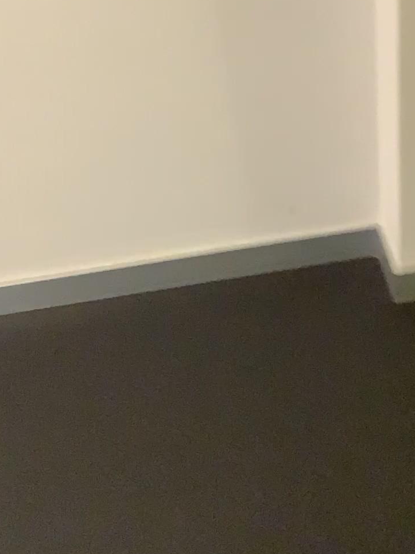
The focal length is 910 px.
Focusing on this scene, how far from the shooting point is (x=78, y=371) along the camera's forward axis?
173 centimetres

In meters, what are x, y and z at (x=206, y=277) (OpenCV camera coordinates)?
(0.00, 0.00, 1.80)

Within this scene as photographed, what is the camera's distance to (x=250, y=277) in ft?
5.93

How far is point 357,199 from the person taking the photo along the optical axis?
5.59ft

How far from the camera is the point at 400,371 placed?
5.31 ft

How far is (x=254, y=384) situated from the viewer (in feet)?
5.40

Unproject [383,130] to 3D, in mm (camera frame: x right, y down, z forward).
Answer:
(304, -252, 1552)

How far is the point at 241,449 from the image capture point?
1.56 m

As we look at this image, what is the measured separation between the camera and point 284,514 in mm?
1469

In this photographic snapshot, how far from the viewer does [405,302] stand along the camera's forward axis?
1714 mm

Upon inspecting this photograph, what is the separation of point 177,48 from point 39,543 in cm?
82

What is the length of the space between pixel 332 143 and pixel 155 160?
0.31 metres

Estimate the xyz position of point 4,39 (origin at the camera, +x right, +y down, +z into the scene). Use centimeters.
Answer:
(-32, -37, 141)

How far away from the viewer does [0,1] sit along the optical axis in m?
1.36
